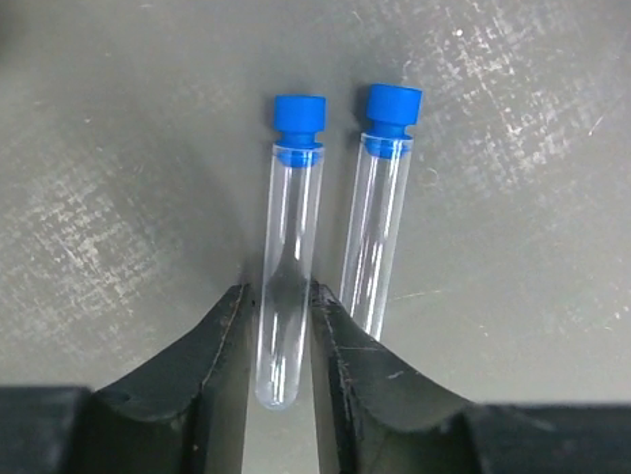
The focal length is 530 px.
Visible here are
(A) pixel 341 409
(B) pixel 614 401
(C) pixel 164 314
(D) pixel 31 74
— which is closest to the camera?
(B) pixel 614 401

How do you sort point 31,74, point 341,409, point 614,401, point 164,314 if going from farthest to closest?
point 164,314 > point 31,74 > point 341,409 > point 614,401

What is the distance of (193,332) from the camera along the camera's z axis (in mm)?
105

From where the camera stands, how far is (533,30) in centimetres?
13.6

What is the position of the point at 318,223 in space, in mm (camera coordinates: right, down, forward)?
(1, -4, 145)

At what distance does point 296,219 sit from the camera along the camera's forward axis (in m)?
0.141

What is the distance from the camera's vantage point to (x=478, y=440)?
0.033 m

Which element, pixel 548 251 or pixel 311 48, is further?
pixel 548 251

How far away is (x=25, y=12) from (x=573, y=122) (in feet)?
0.470

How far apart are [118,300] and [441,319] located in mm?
94

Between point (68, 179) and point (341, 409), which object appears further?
point (68, 179)

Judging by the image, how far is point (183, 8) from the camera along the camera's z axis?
0.418 ft

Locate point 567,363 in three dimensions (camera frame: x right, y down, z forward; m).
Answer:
(0.076, 0.038, 0.165)

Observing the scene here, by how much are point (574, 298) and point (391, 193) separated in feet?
0.213

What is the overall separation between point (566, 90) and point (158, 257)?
0.117 metres

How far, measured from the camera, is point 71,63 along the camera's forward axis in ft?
0.422

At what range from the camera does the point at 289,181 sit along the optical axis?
5.41 inches

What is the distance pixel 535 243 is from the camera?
0.153m

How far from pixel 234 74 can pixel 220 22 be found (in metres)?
0.013

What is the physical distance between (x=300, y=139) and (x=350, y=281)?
0.042 meters

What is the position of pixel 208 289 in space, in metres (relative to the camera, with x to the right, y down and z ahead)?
(-0.031, 0.015, 0.149)

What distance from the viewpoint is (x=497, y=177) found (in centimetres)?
14.7

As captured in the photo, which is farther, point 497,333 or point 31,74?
point 497,333
